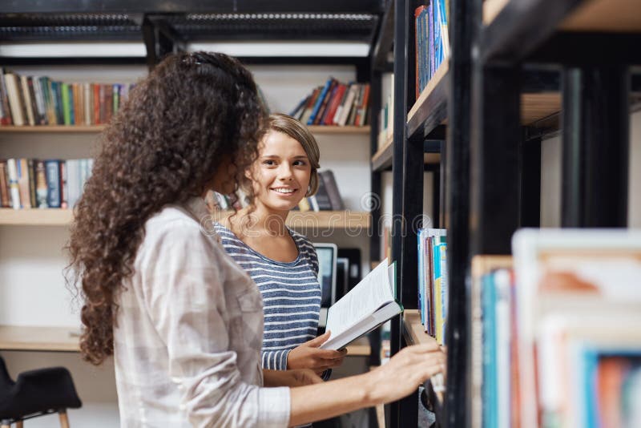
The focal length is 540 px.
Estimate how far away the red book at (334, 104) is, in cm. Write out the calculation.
Endpoints: (343, 84), (326, 124)
Physical span ~ 22.9 cm
Span in pixels = sqrt((343 - 326)**2 + (124 - 84)**2) = 43 px
Distance = focal length * physical span / span in pixels = 540 * 22.9 / 43 = 287.6 cm
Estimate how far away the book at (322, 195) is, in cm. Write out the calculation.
Endpoints: (319, 176), (330, 210)
Physical span ~ 18.4 cm
Span in pixels = sqrt((330 - 319)**2 + (210 - 176)**2) = 36 px
Distance = focal length * physical span / span in pixels = 540 * 18.4 / 36 = 276.0 cm
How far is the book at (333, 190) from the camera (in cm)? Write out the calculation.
Endpoints: (323, 170), (337, 210)
Physical span ~ 21.9 cm
Span in pixels = sqrt((337 - 323)**2 + (210 - 170)**2) = 42 px
Distance = focal length * physical span / span in pixels = 540 * 21.9 / 42 = 281.6 cm
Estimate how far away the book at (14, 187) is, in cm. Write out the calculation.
Endpoints: (10, 158), (16, 209)
Physical span ~ 26.2 cm
Span in pixels = sqrt((16 - 10)**2 + (209 - 158)**2) = 51 px
Distance = focal length * physical span / span in pixels = 540 * 26.2 / 51 = 277.4 cm
